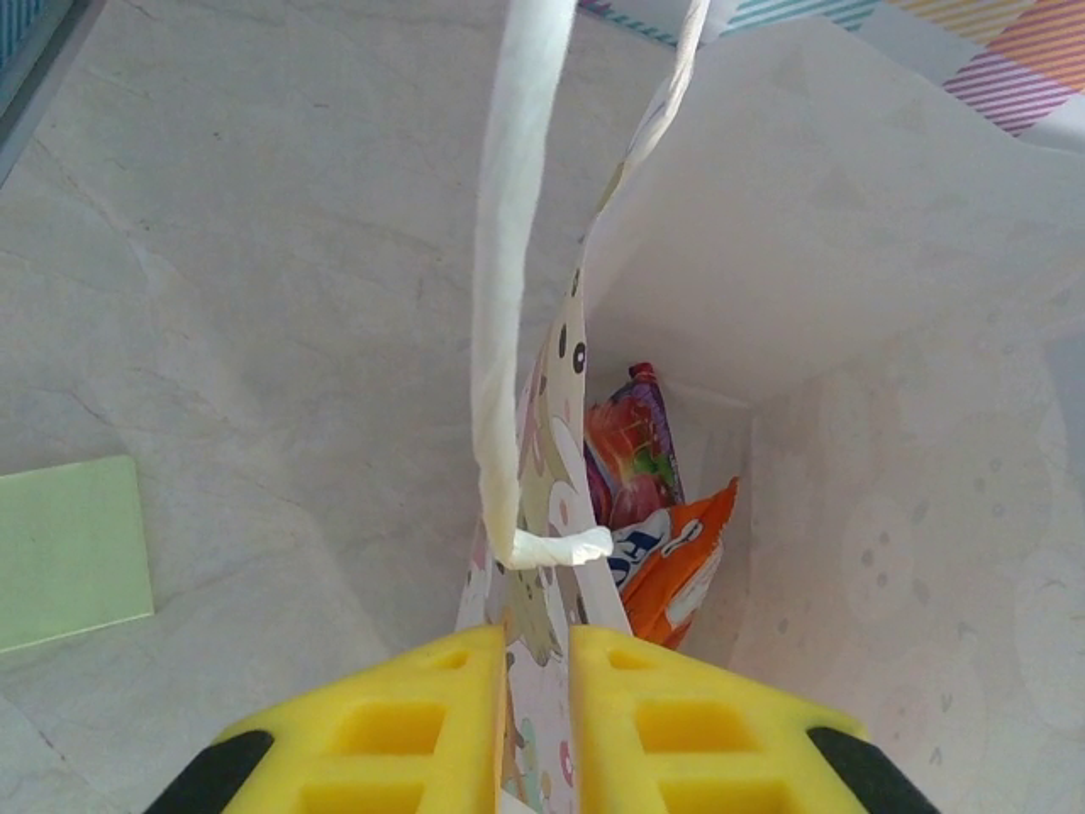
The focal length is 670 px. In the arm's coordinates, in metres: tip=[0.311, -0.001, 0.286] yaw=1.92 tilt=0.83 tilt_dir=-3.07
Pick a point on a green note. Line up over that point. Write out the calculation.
Green note: pixel (73, 550)
Going straight down, the gripper lands at: (383, 648)
Gap right in the picture ≈ -0.145 m
Gap up in the picture ≈ 0.044 m
Picture right, in the arm's axes = (cos(yaw), sin(yaw)) = (cos(1.92), sin(1.92)) = (-0.342, 0.940)
Picture up, in the arm's axes = (-sin(yaw), cos(yaw)) = (-0.940, -0.342)
Move = gap right × picture right + gap up × picture up = -0.145 × (-0.342, 0.940) + 0.044 × (-0.940, -0.342) = (0.008, -0.151) m
Goal = tip + move = (0.311, -0.001) + (0.008, -0.151) = (0.319, -0.152) m
Length of the move = √(0.008² + (-0.151)²) = 0.151 m
Lined up before moving (within 0.02 m)? 0.151 ≥ 0.02, so no
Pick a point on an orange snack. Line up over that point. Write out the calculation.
Orange snack: pixel (665, 560)
Going straight down, the gripper lands at: (383, 648)
Gap right in the picture ≈ 0.105 m
Gap up in the picture ≈ 0.034 m
Picture right, in the arm's axes = (cos(yaw), sin(yaw)) = (cos(1.92), sin(1.92)) = (-0.342, 0.940)
Picture up, in the arm's axes = (-sin(yaw), cos(yaw)) = (-0.940, -0.342)
Move = gap right × picture right + gap up × picture up = 0.105 × (-0.342, 0.940) + 0.034 × (-0.940, -0.342) = (-0.068, 0.087) m
Goal = tip + move = (0.311, -0.001) + (-0.068, 0.087) = (0.243, 0.086) m
Length of the move = √((-0.068)² + 0.087²) = 0.110 m
Lined up before moving (within 0.02 m)? 0.110 ≥ 0.02, so no
